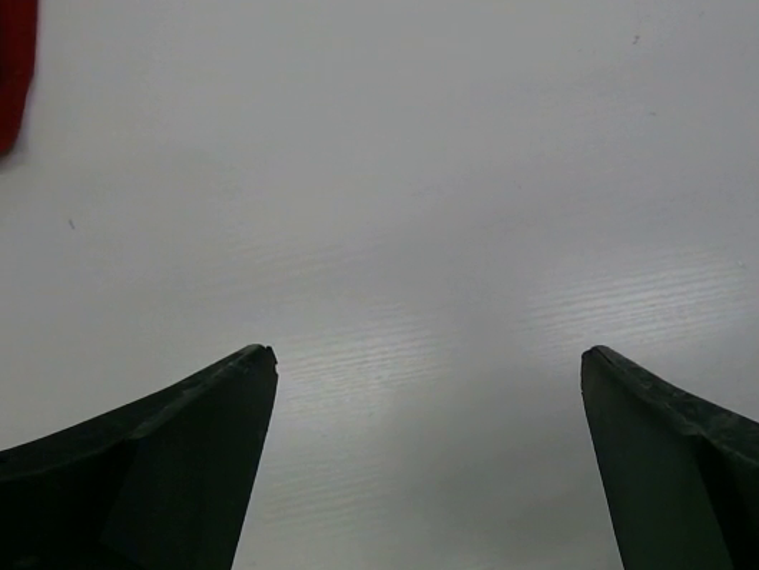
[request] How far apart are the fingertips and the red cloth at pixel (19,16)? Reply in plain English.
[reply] Something like 15.4 inches.
